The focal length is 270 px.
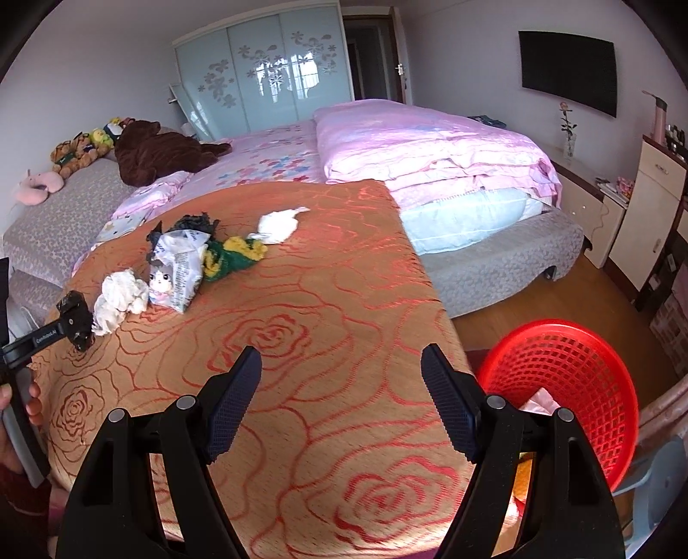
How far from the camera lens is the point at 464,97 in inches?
84.89

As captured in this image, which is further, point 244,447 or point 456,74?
point 456,74

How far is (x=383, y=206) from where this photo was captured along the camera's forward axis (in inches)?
13.02

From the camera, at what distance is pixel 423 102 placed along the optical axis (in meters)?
3.033

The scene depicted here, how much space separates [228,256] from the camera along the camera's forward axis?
0.240m

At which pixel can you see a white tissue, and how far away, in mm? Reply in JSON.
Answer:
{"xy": [280, 224], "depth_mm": 280}

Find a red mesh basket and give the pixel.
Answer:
(572, 379)

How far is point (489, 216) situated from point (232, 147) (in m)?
1.766

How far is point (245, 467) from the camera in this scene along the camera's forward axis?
0.400 ft

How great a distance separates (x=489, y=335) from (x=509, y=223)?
397 mm

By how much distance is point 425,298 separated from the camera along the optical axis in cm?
20.4

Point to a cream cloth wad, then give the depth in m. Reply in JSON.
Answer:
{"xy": [120, 296], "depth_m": 0.201}

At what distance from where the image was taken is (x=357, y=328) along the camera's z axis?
19.2 centimetres

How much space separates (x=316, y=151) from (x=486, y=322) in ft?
3.214

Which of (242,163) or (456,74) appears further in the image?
(456,74)

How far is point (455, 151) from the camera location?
639 millimetres

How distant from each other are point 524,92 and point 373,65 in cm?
241.1

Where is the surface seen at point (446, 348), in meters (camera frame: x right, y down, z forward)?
(0.072, 0.044, 0.168)

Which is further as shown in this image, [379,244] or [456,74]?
[456,74]

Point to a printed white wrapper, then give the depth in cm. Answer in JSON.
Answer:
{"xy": [178, 267], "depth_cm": 21.3}

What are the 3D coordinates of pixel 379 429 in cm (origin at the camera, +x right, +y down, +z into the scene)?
(2.2, 8.5, 13.5)
